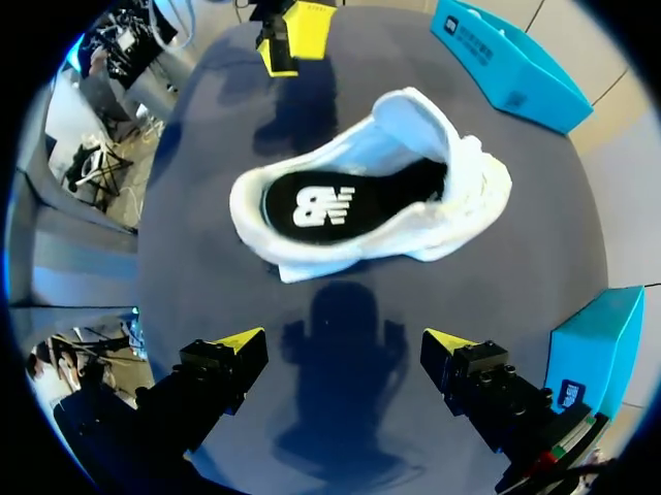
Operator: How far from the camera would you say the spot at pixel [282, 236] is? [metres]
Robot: 0.140 m
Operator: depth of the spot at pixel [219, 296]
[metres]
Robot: 0.223 m
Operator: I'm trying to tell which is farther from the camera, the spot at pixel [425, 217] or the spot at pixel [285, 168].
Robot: the spot at pixel [285, 168]
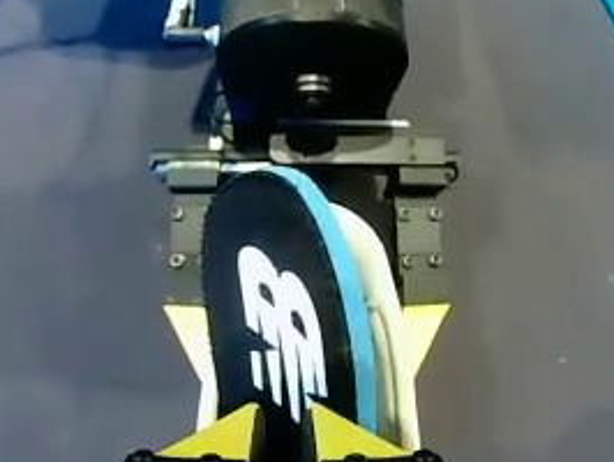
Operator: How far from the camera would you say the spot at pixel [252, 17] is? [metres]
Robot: 0.140 m
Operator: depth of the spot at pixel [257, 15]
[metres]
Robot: 0.140 m
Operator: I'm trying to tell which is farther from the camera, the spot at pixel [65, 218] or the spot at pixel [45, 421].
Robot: the spot at pixel [65, 218]
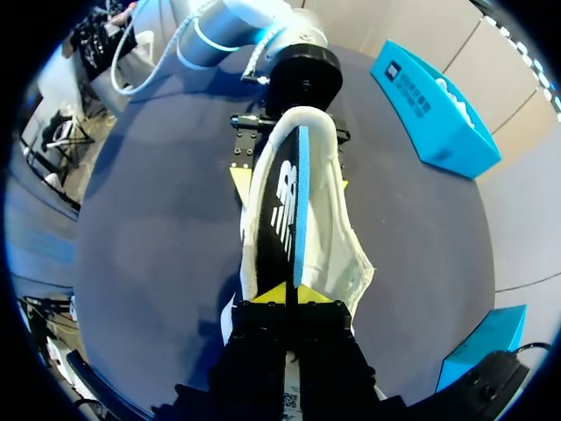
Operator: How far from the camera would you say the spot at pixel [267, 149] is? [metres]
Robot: 0.121 m
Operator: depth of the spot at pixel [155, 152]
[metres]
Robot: 0.207 m
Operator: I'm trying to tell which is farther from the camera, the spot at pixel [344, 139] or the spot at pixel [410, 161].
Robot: the spot at pixel [410, 161]
